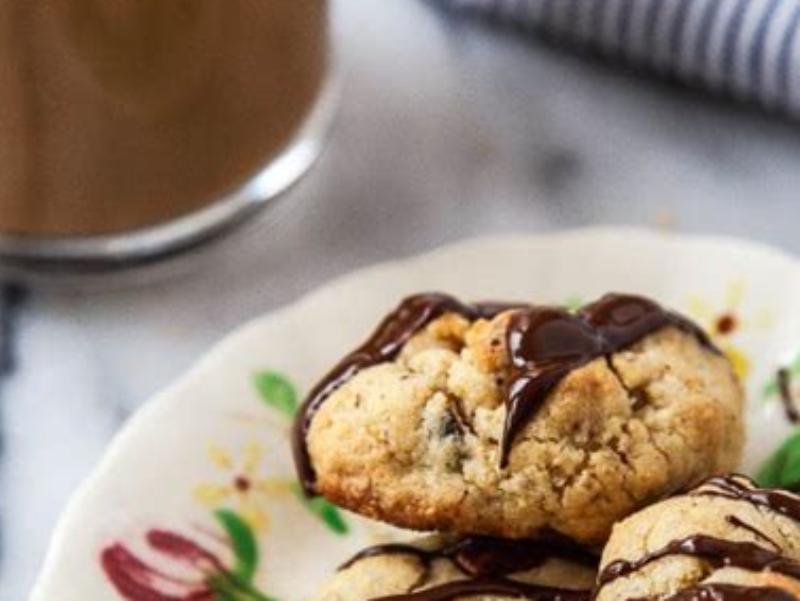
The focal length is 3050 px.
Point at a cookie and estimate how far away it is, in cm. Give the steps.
Location: (520, 415)
Opposite edges: (296, 436), (741, 398)
Span in pixels = √((741 − 296)² + (436 − 398)²) = 447 px
Actual span ≈ 6.4 cm
Distance = focal length × actual span ÷ span in pixels = 3050 × 6.4 ÷ 447 = 43.7 cm
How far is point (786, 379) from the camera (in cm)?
49.1
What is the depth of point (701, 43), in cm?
56.9
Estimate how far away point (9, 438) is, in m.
0.523
